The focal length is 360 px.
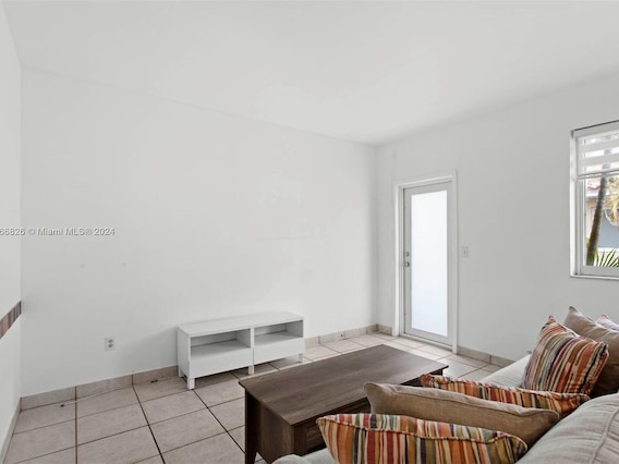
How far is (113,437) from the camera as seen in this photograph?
2387mm

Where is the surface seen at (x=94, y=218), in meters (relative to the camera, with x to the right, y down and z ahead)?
(-1.80, -0.11, 3.10)

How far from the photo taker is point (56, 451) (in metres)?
2.26

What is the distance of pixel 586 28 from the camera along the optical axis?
7.25ft

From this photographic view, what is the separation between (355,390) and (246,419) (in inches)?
24.5

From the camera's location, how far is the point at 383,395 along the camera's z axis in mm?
995

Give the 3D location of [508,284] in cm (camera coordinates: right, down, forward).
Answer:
(196, 52, 348)

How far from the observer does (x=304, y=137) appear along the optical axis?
14.3 ft

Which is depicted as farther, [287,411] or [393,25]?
[393,25]

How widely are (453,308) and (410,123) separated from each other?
214cm

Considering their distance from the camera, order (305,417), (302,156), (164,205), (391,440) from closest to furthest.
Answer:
(391,440)
(305,417)
(164,205)
(302,156)

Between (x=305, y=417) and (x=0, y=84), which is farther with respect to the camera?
(x=0, y=84)

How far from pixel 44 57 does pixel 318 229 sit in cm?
298

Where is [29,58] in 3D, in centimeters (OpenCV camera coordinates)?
(-203, -127, 271)

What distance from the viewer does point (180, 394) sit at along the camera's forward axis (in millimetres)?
3008

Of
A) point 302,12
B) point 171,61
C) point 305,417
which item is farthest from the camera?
point 171,61

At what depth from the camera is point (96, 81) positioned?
3.07m

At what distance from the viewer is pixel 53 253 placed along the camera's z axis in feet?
9.62

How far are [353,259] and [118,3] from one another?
358cm

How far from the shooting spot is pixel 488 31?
2254mm

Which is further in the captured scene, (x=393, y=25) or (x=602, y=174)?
(x=602, y=174)

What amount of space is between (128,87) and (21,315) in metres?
2.01

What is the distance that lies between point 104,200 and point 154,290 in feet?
2.90
